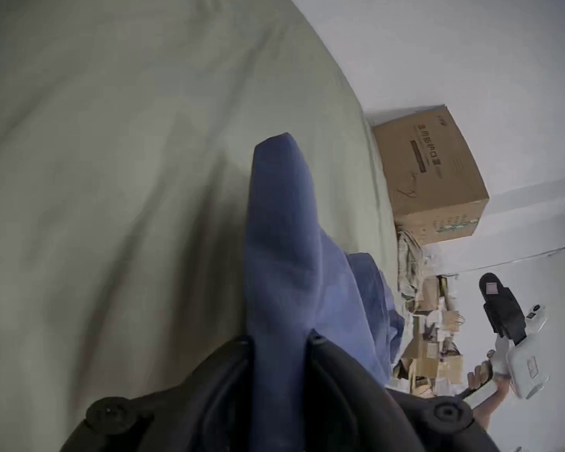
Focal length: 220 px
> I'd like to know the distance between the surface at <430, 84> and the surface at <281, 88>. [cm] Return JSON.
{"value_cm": 111.8}
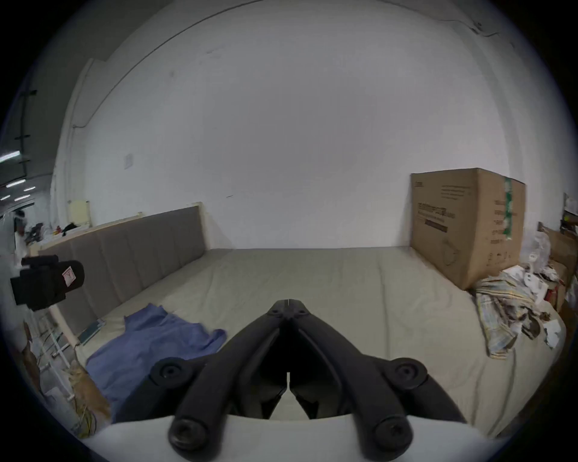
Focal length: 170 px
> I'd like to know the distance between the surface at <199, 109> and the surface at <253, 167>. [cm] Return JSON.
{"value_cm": 72.2}
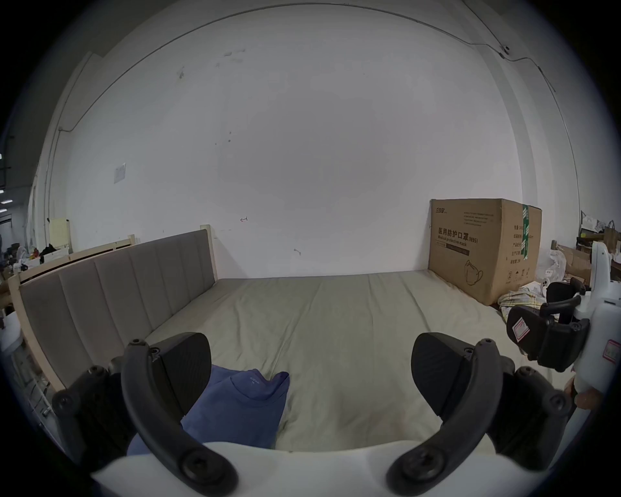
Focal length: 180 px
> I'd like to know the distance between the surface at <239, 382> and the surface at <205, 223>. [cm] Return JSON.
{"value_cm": 106.3}
